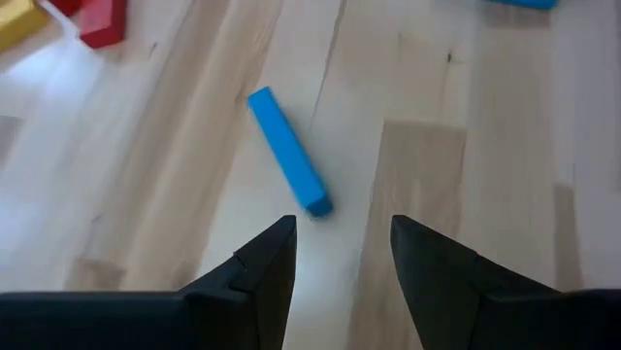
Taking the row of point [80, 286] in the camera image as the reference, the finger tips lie above it.
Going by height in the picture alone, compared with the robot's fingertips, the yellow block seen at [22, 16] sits higher.
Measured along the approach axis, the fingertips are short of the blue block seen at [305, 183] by 5.1 cm.
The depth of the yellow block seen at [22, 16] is 26.0 cm.
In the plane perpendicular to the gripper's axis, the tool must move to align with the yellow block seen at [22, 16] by 25.3 cm to the left and 9.3 cm up.
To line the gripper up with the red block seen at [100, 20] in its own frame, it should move 17.6 cm to the left and 8.8 cm up.
